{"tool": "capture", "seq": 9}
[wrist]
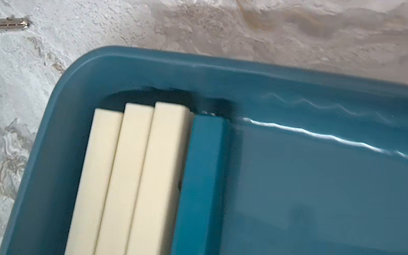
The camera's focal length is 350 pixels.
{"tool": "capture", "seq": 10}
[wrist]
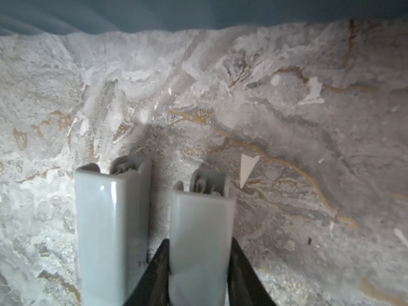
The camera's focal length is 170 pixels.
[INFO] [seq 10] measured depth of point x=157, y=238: 4.6 inches
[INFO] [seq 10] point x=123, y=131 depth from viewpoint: 4.4 inches
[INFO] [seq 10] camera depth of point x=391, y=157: 3.4 inches
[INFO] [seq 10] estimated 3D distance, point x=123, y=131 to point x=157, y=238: 2.8 inches
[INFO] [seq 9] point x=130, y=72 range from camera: 10.6 inches
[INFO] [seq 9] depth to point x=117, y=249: 10.7 inches
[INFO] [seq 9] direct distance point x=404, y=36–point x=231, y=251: 7.9 inches
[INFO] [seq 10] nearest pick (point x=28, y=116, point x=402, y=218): point x=402, y=218
